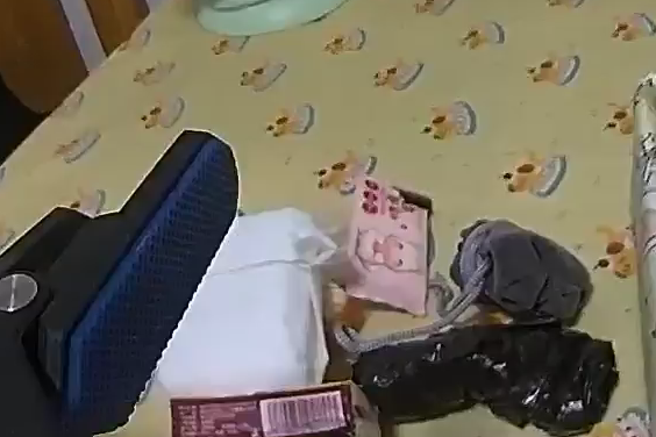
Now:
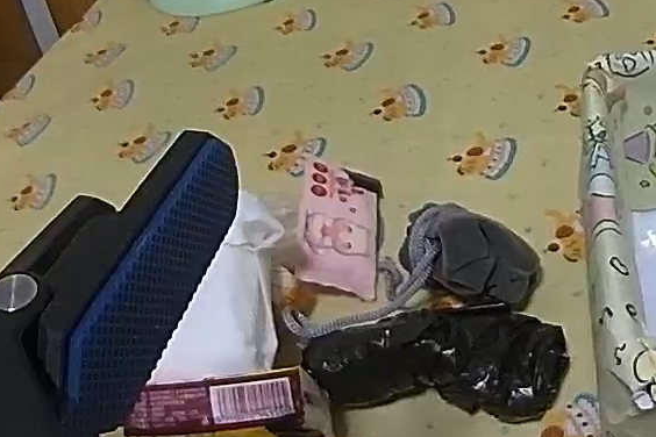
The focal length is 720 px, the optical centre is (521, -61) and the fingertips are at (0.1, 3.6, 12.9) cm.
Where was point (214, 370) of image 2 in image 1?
[265, 384]
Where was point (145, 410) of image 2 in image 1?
[195, 423]
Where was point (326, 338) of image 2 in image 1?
[376, 353]
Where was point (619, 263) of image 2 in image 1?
out of view
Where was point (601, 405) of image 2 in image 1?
[652, 418]
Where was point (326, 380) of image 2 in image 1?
[376, 394]
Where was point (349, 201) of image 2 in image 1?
[400, 218]
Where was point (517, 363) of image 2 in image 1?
[567, 377]
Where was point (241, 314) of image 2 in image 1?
[292, 329]
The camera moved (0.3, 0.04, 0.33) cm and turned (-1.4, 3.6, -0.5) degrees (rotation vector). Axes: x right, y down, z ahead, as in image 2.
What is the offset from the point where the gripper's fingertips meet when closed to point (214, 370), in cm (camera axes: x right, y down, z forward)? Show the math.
Match in image 1: (265, 384)
Lens distortion: too large to triangulate
Depth by eye ~ 21.8 cm
Right of the camera ~ -11.6 cm
Down from the camera ~ 16.3 cm
Offset = (right, down, depth) - fingertips = (-11.6, 16.3, 21.8) - (0.1, 3.6, 12.9) = (-11.7, 12.7, 8.9) cm
Would closing now pinch that exact spot? no
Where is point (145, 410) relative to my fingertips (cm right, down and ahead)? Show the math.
Match in image 1: (195, 423)
Lens distortion: too large to triangulate
Depth by eye ~ 18.9 cm
Right of the camera ~ -13.4 cm
Down from the camera ~ 16.8 cm
Offset = (right, down, depth) - fingertips = (-13.4, 16.8, 18.9) - (0.1, 3.6, 12.9) = (-13.5, 13.2, 6.0) cm
Would closing now pinch that exact spot? no
